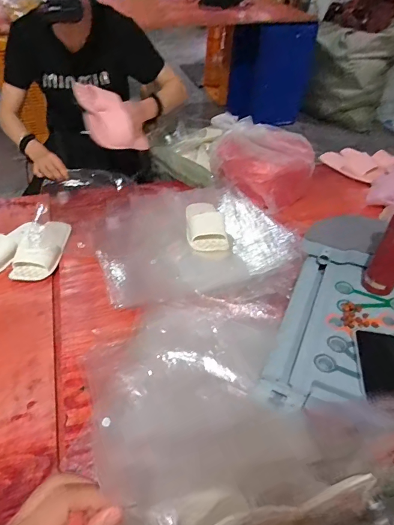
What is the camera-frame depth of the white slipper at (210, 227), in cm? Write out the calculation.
Edge pixels: (207, 203), (207, 253)
Physical size across the view ≈ 13.2 cm
Apparent size = 253 - 203 = 50 px
Focal length ≈ 370 px
Depth = focal length × physical size / apparent size = 370 × 13.2 / 50 = 97.7 cm
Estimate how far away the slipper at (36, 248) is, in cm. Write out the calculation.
Edge pixels: (51, 221), (27, 281)
Physical size across the view ≈ 16.1 cm
Apparent size = √((51 - 27)² + (281 - 221)²) = 65 px
Depth = focal length × physical size / apparent size = 370 × 16.1 / 65 = 91.6 cm
